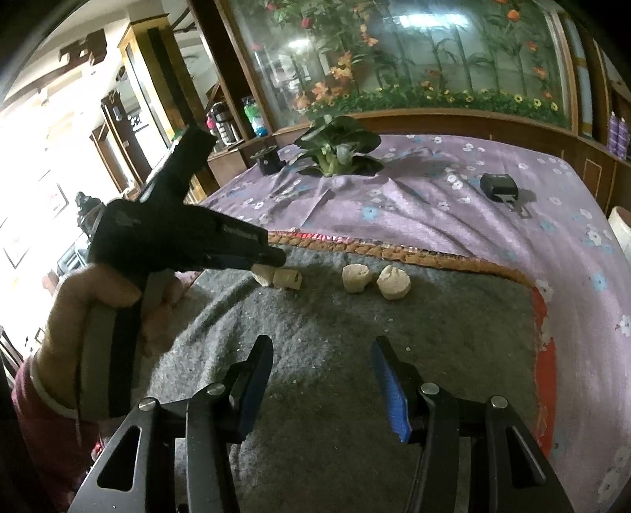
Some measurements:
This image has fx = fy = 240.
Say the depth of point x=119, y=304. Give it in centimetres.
10.9

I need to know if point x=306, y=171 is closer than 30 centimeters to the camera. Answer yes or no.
no

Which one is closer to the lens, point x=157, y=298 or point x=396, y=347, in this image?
point x=157, y=298

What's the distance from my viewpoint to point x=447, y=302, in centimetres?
17.4

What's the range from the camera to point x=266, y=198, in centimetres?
44.1

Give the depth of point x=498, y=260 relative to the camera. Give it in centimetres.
18.4

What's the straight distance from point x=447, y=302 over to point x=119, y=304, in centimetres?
23.0

